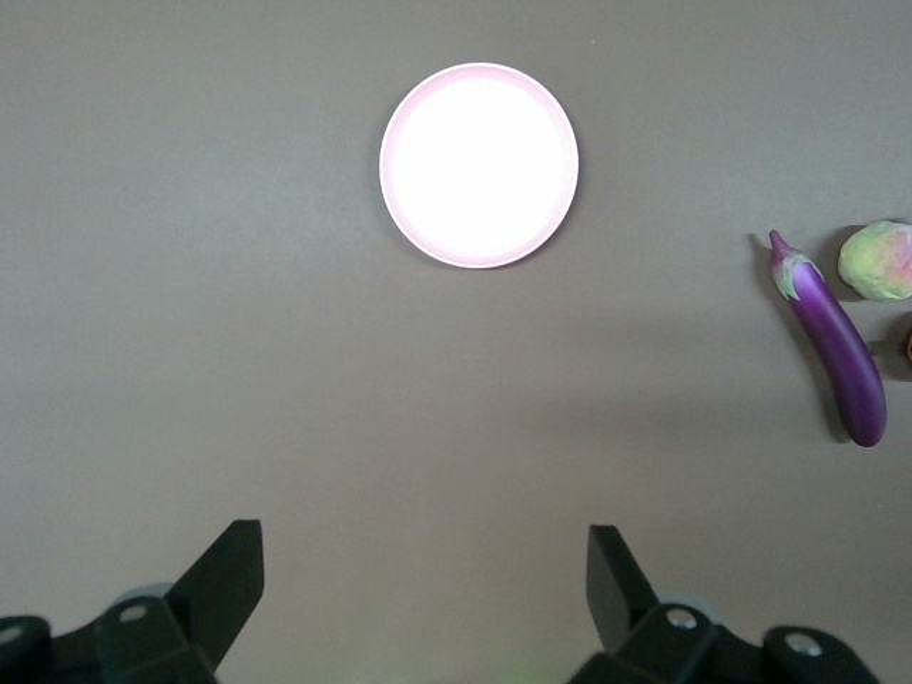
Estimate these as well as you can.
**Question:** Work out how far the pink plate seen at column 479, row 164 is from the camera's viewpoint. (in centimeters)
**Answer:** The depth is 56.6 cm.

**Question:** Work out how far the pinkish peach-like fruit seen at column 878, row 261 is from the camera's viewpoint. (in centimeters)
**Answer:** The depth is 51.8 cm.

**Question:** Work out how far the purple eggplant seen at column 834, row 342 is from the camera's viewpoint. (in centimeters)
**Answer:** The depth is 54.7 cm.

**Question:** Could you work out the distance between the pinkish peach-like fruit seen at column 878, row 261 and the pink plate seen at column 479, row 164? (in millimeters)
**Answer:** It's about 394 mm.

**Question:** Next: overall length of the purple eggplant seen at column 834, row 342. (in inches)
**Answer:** 9.0 in, roughly.

